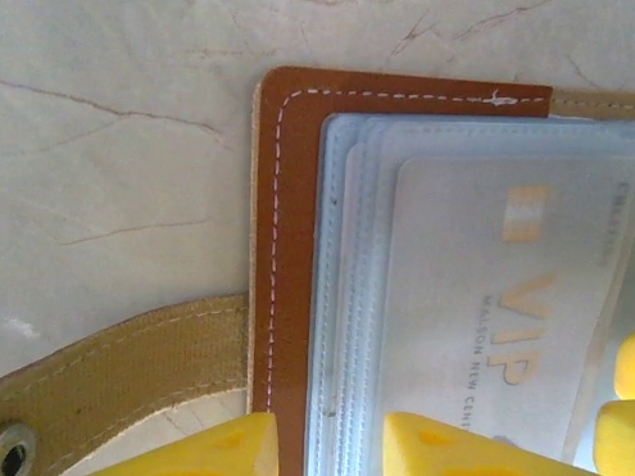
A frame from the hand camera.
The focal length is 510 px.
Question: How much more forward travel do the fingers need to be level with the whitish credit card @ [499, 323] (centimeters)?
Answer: 1.7 cm

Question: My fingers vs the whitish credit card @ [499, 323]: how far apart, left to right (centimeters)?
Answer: Right by 3.4 cm

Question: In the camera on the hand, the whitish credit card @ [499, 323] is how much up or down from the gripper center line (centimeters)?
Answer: Up by 1.4 cm

